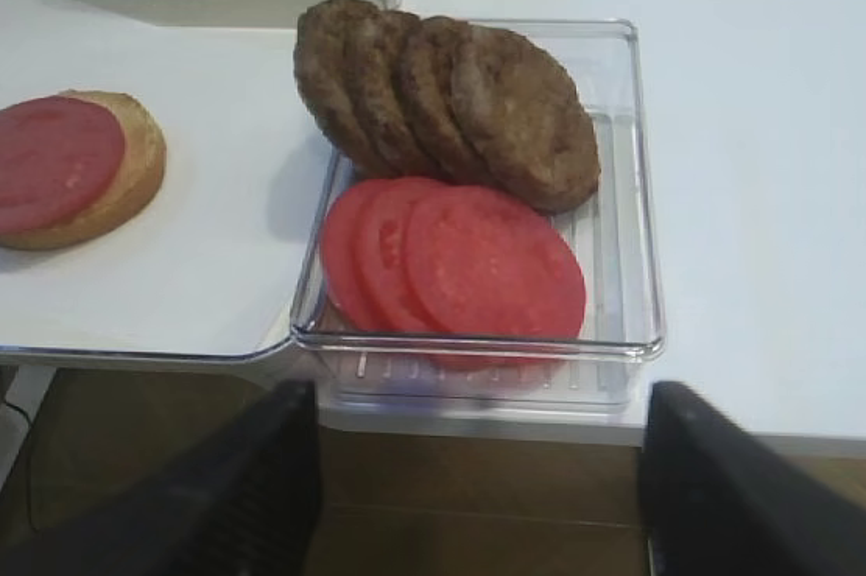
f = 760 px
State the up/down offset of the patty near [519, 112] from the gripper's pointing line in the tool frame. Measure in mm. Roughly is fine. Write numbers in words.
Thirteen millimetres up.
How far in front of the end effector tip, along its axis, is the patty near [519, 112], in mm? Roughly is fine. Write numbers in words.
Two hundred thirty-five millimetres.
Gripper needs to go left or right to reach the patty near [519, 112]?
Right.
